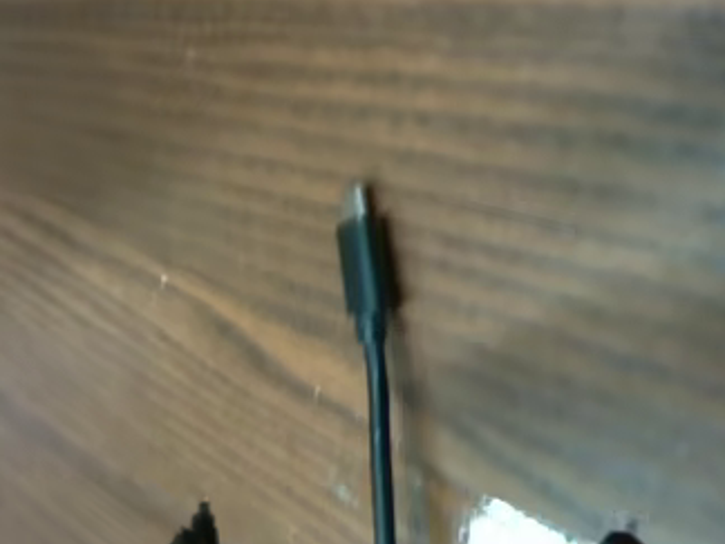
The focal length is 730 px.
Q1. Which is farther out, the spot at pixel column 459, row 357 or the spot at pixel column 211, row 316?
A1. spot at pixel column 211, row 316

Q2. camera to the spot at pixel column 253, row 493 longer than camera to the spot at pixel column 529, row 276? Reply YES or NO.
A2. YES.

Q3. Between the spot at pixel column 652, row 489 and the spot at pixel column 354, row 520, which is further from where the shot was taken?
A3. spot at pixel column 354, row 520

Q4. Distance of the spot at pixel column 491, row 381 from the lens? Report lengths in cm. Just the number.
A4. 14.7

